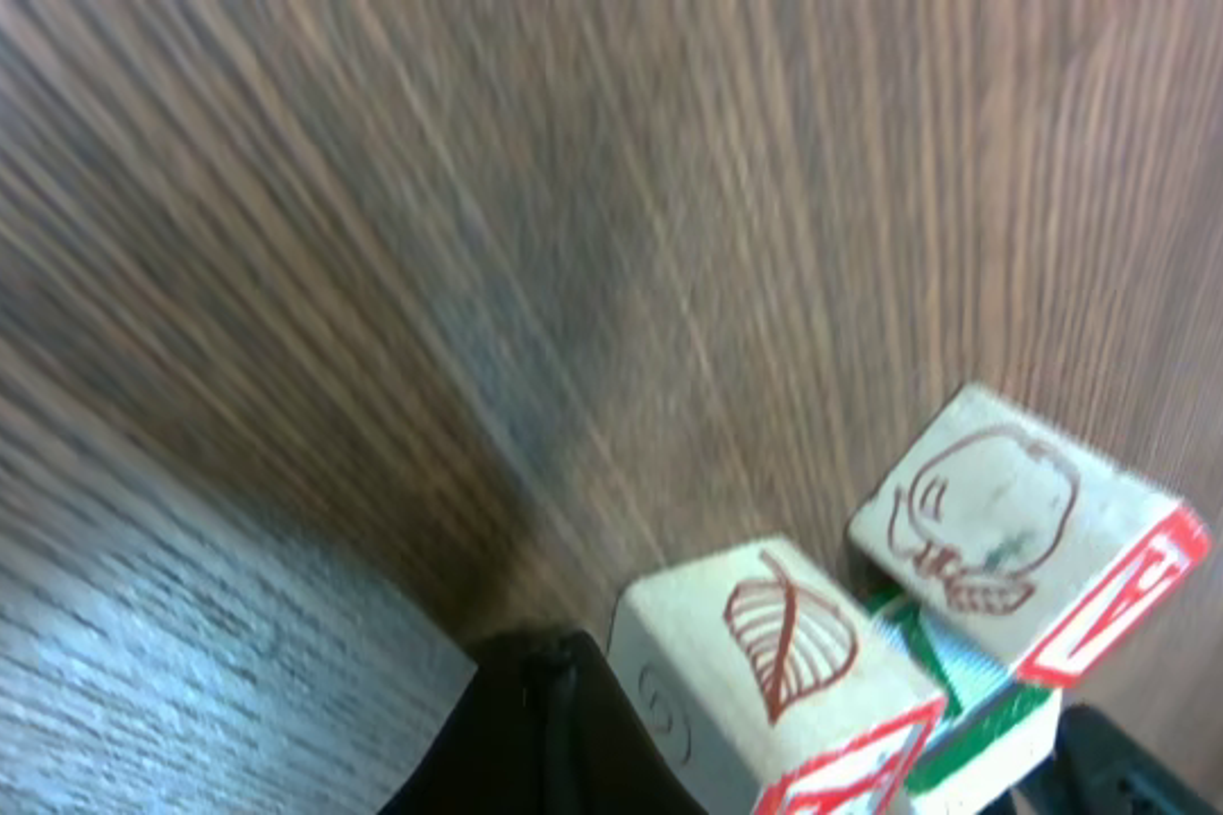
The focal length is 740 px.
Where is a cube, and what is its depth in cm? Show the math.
Position in the image: (1031, 539)
Opposite edges: (916, 444), (1138, 619)
Size in the image = sqrt((1138 - 916)^2 + (619 - 444)^2) = 283 px
Real size: about 4.0 cm
Depth = focal length * real size / size in the image = 740 * 4.0 / 283 = 10.5 cm
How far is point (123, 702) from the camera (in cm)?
7.2
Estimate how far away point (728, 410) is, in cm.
8.9
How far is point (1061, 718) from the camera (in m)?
0.179
